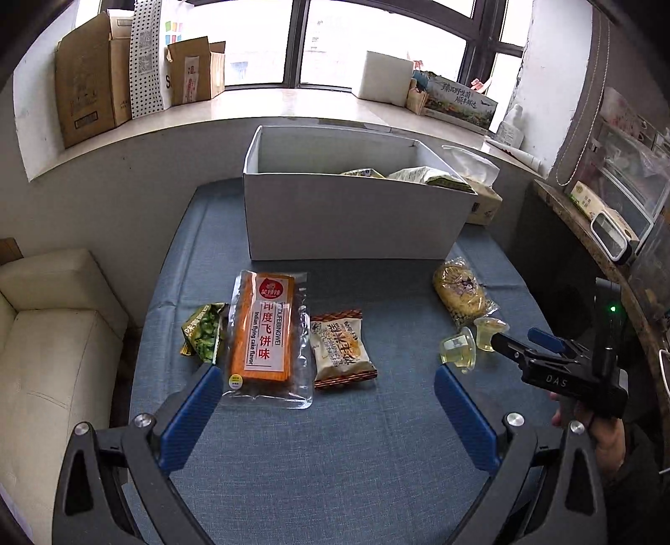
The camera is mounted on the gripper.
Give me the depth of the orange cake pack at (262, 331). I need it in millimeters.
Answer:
241
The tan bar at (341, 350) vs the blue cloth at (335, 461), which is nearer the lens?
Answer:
blue cloth
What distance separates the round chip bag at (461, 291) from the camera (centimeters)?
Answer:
30.3
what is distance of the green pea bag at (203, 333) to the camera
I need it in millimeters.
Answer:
208
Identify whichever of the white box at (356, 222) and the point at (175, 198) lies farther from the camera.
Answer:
point at (175, 198)
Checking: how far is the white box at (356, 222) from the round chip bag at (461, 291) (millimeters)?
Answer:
161
